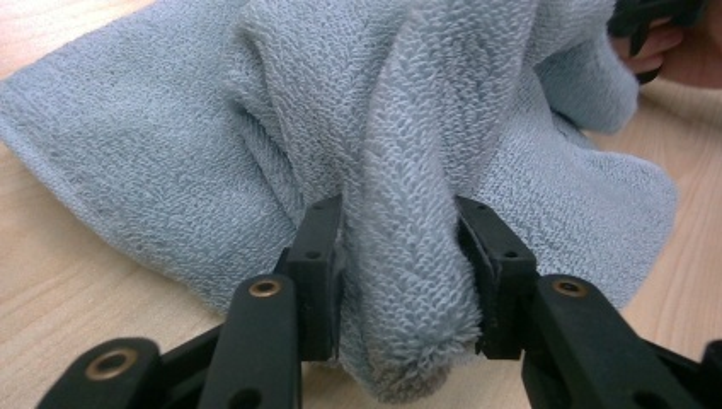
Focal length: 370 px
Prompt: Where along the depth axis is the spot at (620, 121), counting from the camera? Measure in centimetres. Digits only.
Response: 18.4

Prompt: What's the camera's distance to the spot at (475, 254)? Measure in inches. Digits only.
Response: 3.2

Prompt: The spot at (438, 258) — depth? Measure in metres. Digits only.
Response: 0.081

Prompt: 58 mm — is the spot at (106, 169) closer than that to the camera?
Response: no

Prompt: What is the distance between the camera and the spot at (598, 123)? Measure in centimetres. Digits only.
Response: 18.5

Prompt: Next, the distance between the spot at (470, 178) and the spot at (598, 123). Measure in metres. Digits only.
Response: 0.127

